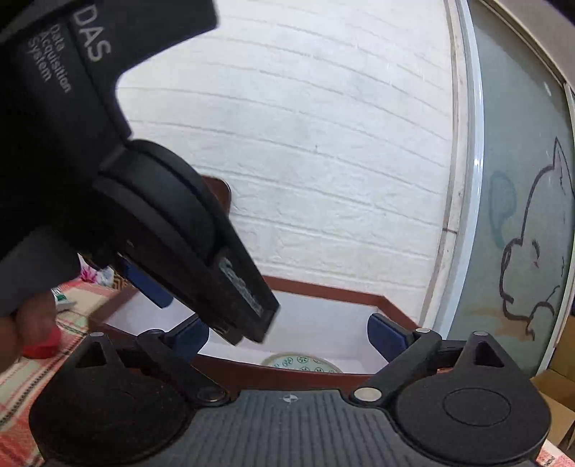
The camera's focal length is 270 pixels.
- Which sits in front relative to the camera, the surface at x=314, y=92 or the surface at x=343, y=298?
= surface at x=343, y=298
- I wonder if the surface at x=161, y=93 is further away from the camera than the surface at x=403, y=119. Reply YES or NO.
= NO
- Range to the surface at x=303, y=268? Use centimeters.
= 52.5
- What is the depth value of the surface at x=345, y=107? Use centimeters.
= 49.9
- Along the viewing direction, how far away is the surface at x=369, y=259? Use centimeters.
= 55.0
